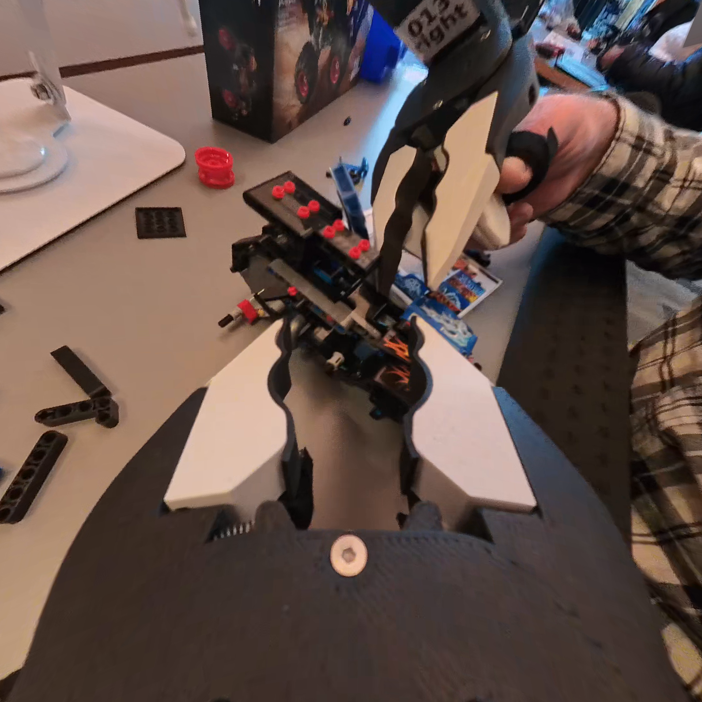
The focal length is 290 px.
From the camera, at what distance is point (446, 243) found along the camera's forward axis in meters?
0.139

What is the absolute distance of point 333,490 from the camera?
0.546 ft

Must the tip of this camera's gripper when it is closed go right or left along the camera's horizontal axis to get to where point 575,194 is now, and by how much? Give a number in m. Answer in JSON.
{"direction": "right", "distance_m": 0.173}

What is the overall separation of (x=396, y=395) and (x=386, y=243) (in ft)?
0.272

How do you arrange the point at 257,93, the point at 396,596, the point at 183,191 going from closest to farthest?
the point at 396,596, the point at 183,191, the point at 257,93

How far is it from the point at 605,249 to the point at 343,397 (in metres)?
0.314

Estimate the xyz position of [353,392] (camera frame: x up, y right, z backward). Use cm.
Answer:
(-2.8, 0.2, -19.9)

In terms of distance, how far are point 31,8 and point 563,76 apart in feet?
5.215

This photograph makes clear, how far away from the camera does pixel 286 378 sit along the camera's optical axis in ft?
0.349

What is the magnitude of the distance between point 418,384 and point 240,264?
0.409 feet

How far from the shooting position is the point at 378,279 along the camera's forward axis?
0.152 metres

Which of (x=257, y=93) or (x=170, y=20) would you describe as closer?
(x=257, y=93)

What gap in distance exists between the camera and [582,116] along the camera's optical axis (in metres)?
0.186

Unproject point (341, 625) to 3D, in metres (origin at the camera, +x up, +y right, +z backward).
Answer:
(-0.039, -0.001, -0.042)

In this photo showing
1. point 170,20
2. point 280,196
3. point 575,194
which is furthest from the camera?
point 170,20

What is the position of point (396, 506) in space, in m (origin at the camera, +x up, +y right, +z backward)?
(-0.090, 0.026, -0.170)

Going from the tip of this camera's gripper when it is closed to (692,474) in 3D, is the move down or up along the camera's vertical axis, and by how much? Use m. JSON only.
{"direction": "down", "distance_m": 0.090}

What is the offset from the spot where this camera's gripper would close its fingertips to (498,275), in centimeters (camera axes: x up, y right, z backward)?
(6.2, 15.2, -15.1)

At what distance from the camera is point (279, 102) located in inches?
11.77

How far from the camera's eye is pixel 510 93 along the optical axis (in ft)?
0.452

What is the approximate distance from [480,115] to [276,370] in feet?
0.523

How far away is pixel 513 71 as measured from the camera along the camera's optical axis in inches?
5.62

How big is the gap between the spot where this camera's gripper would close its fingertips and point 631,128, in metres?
0.241

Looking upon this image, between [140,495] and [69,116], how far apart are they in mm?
354

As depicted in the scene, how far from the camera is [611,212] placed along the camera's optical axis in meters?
0.243

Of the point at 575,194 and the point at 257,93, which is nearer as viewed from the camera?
the point at 575,194

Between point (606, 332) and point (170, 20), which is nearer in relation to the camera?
point (606, 332)
